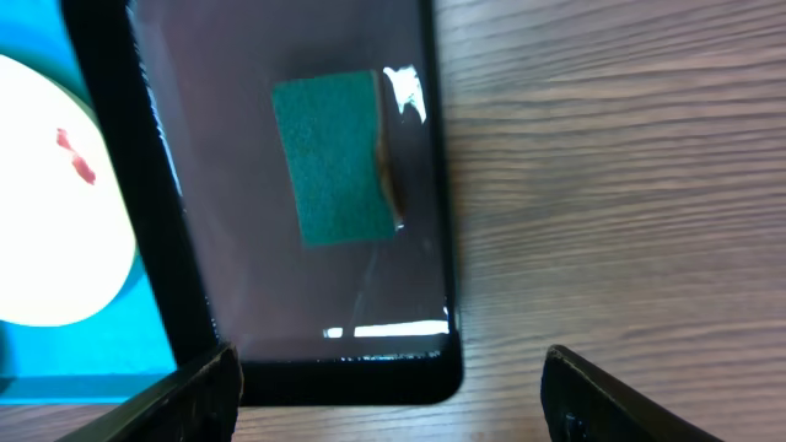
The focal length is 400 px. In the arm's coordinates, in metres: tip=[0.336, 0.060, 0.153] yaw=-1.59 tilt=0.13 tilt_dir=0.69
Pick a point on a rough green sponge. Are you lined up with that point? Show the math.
Rough green sponge: pixel (326, 106)
Going straight down, the gripper lands at: (413, 193)
Offset right in the image ≈ -0.046 m
Offset up in the image ≈ 0.052 m
Image right, in the arm's axes = (cos(yaw), sin(yaw)) = (cos(-1.59), sin(-1.59)) = (-0.019, -1.000)
Image up, in the arm's axes = (-sin(yaw), cos(yaw)) = (1.000, -0.019)
Move = offset right × image right + offset up × image up = -0.046 × (-0.019, -1.000) + 0.052 × (1.000, -0.019) = (0.053, 0.045) m
New position = tip + move = (0.336, 0.060) + (0.053, 0.045) = (0.389, 0.105) m
Length of the move = √(0.053² + 0.045²) = 0.070 m
Lined up (within 0.02 m)? 0.070 ≥ 0.02, so no
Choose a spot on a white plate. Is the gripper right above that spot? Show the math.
White plate: pixel (66, 233)
Going straight down, the gripper lands at: (413, 193)
Offset right in the image ≈ -0.243 m
Offset up in the image ≈ -0.038 m
Image right, in the arm's axes = (cos(yaw), sin(yaw)) = (cos(-1.59), sin(-1.59)) = (-0.019, -1.000)
Image up, in the arm's axes = (-sin(yaw), cos(yaw)) = (1.000, -0.019)
Move = offset right × image right + offset up × image up = -0.243 × (-0.019, -1.000) + (-0.038) × (1.000, -0.019) = (-0.033, 0.244) m
New position = tip + move = (0.336, 0.060) + (-0.033, 0.244) = (0.303, 0.304) m
Length of the move = √((-0.033)² + 0.244²) = 0.246 m
Lined up (within 0.02 m)? 0.246 ≥ 0.02, so no
